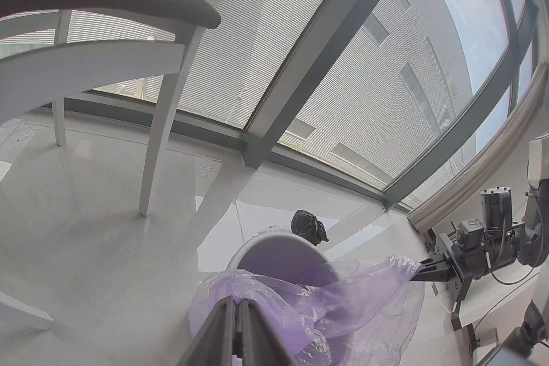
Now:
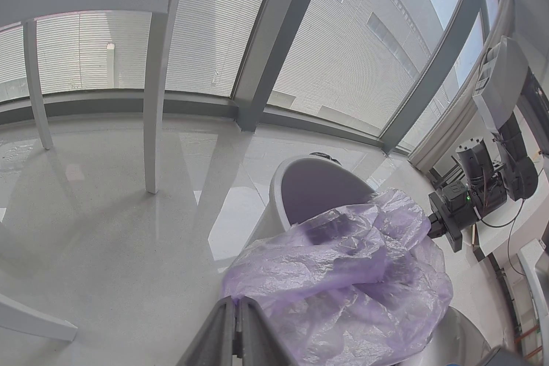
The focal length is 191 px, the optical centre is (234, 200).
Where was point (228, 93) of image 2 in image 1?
[242, 126]
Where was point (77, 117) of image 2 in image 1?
[94, 118]
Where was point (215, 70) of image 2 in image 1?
[236, 100]
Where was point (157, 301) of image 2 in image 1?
[125, 314]
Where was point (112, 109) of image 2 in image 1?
[129, 118]
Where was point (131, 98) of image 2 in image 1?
[149, 113]
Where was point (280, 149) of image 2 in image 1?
[277, 190]
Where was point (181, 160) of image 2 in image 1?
[179, 187]
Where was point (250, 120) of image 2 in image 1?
[256, 157]
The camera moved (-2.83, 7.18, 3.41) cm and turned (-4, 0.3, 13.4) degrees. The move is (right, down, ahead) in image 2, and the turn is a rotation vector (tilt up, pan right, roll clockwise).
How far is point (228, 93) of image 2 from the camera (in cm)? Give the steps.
Match in image 1: (242, 126)
Lens distortion: too large to triangulate
Depth ≈ 74.1 cm
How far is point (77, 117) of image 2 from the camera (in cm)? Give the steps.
Match in image 1: (94, 118)
Lens distortion: too large to triangulate
Depth ≈ 49.5 cm
